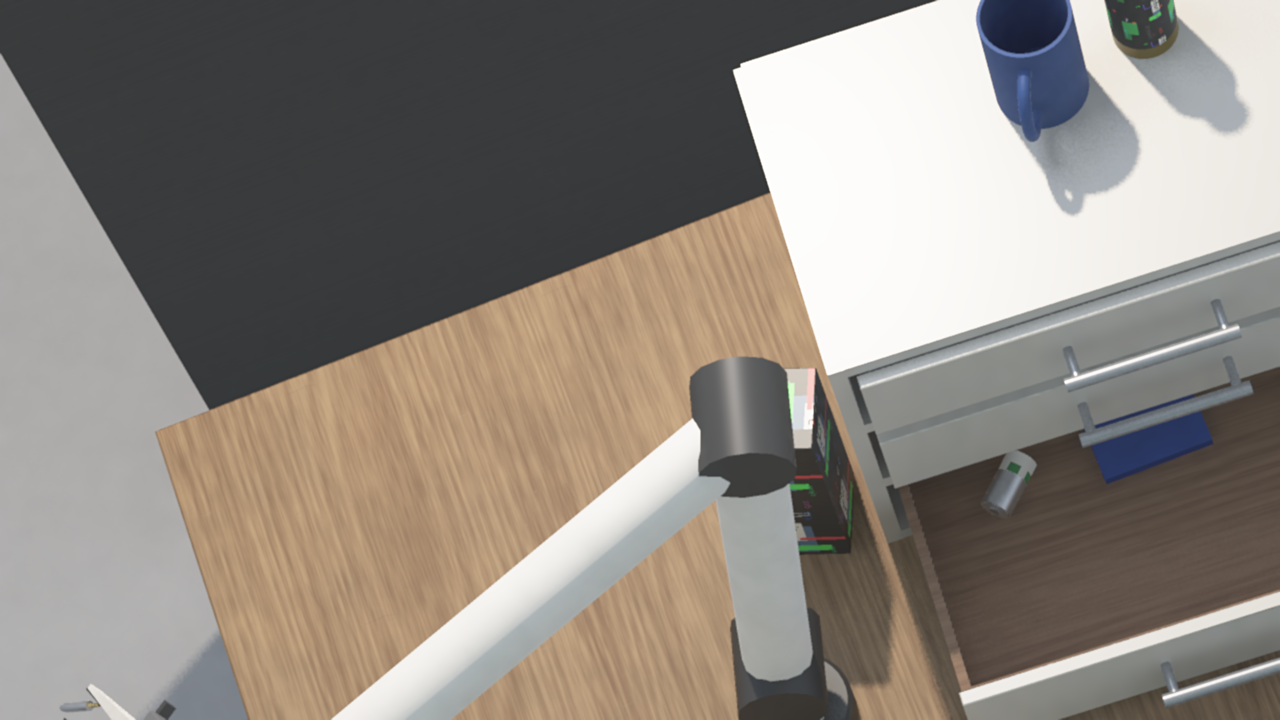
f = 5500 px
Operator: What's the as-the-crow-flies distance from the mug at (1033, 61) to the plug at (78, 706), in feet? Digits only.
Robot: 2.9
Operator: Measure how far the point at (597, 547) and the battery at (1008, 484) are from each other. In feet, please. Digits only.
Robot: 1.9
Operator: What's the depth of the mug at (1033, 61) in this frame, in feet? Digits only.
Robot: 13.6
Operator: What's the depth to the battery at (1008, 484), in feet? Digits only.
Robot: 14.4
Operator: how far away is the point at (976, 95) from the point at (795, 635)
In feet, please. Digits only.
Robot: 1.5
